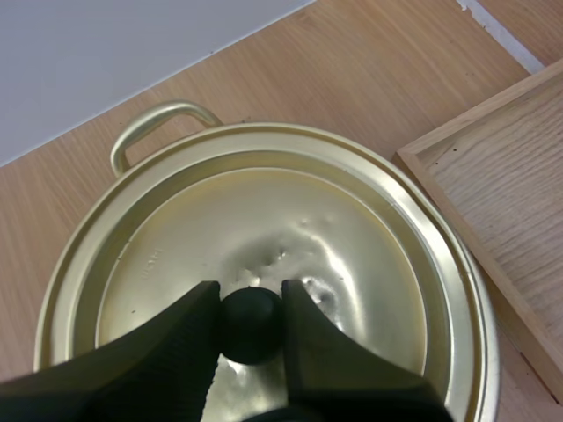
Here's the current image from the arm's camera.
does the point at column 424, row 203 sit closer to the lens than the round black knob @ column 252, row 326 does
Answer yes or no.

no

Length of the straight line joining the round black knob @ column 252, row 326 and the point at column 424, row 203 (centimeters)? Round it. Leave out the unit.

9

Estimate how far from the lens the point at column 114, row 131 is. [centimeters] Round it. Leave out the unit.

25

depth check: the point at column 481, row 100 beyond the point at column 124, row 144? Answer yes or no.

yes

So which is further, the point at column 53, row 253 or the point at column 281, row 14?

point at column 281, row 14

